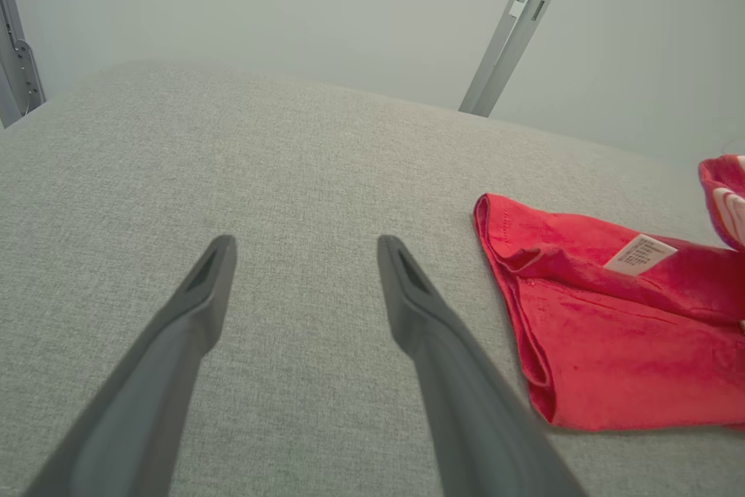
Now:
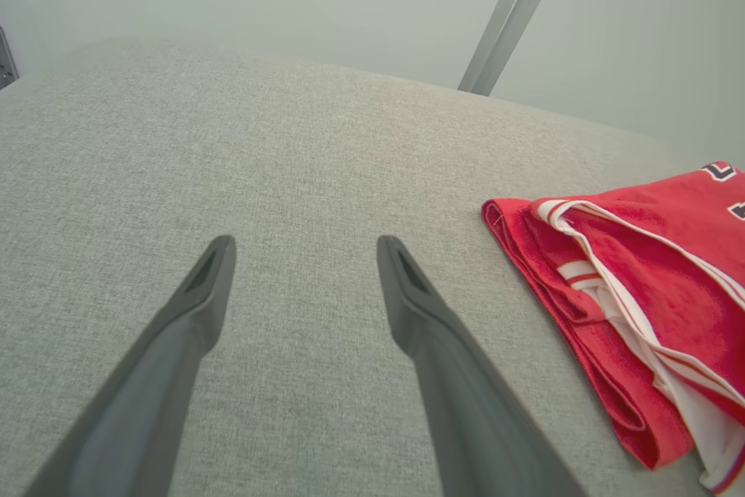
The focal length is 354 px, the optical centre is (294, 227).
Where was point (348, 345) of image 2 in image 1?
[352, 328]
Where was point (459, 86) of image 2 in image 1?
[459, 108]
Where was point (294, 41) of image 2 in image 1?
[304, 64]
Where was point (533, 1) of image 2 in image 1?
[529, 29]
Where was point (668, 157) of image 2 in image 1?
[655, 174]
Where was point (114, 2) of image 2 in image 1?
[136, 26]
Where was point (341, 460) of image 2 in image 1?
[346, 422]
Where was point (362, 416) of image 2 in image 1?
[365, 386]
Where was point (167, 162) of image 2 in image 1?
[194, 171]
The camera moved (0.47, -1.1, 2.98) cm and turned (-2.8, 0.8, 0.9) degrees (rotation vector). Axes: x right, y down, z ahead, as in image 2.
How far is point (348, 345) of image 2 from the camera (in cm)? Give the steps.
In image 1: (352, 328)
Lens distortion: small
Corrected for the turn = (352, 328) rotated by (2.8, -0.8, -0.9) degrees = (348, 308)
Shift in y = 308 - 345 = -37 px
Pixels from centre = 308 - 227 = 81 px
Depth = (focal length * move down - pixels from centre * move ahead) / shift = (354 * (-1.1) - 81 * 2.98) / (-37) = (-389.4 - 241.38) / (-37) = -630.78 / (-37) = 17.0 cm
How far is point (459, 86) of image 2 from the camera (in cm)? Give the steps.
In image 1: (459, 108)
Lens distortion: small
Corrected for the turn = (459, 108) rotated by (2.8, -0.8, -0.9) degrees = (454, 87)
Shift in x = 454 - 459 = -5 px, too small to triangulate
Depth by eye ~ 73.3 cm
